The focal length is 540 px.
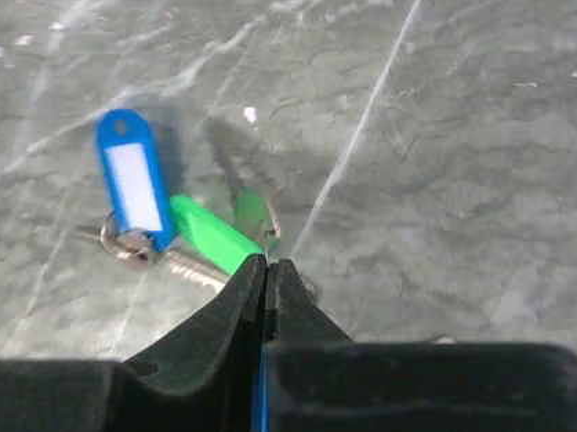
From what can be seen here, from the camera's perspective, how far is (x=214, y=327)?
0.098 m

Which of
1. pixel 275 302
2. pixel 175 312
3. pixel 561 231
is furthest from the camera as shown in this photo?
pixel 175 312

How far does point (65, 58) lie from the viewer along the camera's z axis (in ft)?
0.606

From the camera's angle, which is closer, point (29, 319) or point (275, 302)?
point (275, 302)

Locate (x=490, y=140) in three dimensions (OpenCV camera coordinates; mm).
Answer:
(63, -24, 168)

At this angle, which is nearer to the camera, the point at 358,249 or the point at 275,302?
the point at 275,302

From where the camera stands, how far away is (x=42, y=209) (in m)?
0.192

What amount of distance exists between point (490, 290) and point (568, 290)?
0.024m

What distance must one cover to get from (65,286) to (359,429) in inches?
6.95

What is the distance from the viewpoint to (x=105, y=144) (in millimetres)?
175

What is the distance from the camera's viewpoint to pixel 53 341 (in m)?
0.197

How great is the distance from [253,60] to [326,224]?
0.192 feet

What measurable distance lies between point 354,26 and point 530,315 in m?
0.107

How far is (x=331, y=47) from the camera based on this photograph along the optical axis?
17.2 cm

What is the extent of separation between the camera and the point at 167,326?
0.190 m

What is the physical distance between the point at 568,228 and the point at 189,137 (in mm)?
124

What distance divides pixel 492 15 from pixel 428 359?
150 millimetres

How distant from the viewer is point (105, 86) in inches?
7.23

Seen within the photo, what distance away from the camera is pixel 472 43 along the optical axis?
0.166 metres

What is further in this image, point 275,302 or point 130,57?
point 130,57

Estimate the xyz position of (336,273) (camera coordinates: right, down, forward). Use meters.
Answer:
(0.016, 0.019, 0.180)

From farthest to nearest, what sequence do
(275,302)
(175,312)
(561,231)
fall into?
(175,312), (561,231), (275,302)

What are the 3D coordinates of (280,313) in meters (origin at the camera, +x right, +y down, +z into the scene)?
(-0.001, 0.019, 0.106)
